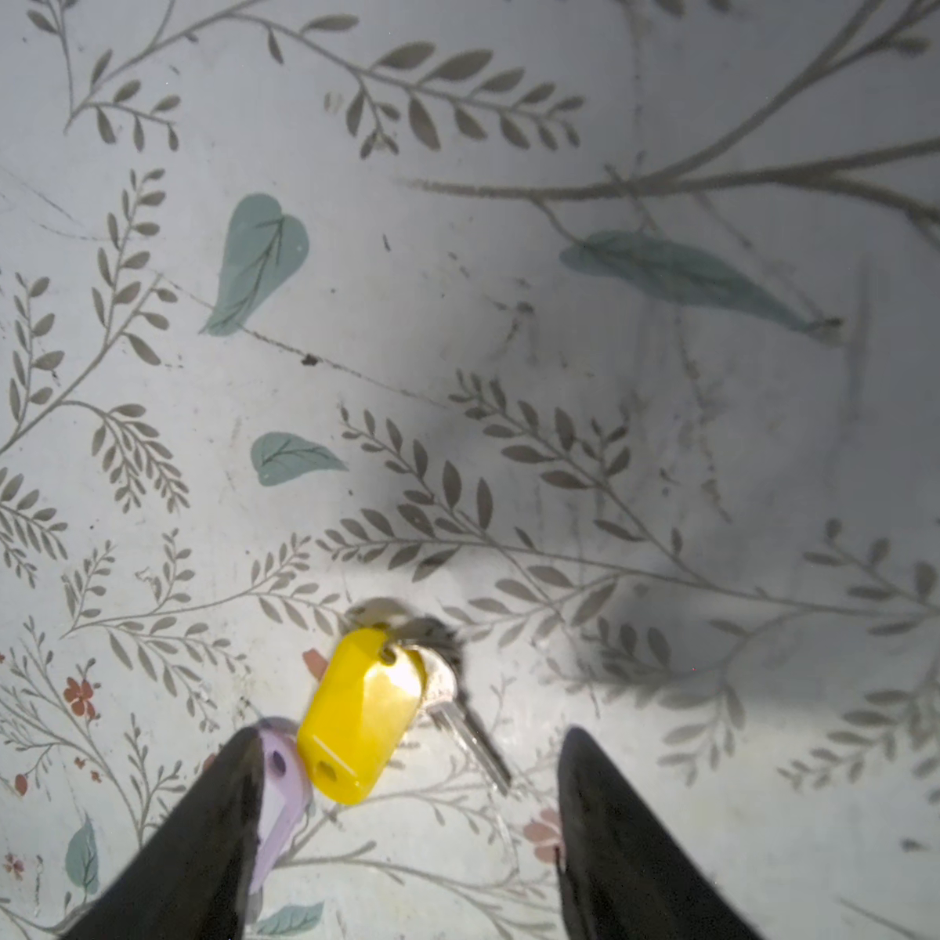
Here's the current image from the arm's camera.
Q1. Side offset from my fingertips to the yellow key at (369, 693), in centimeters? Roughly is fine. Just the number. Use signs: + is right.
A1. -1

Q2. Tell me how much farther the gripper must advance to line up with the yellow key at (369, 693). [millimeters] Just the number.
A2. 20

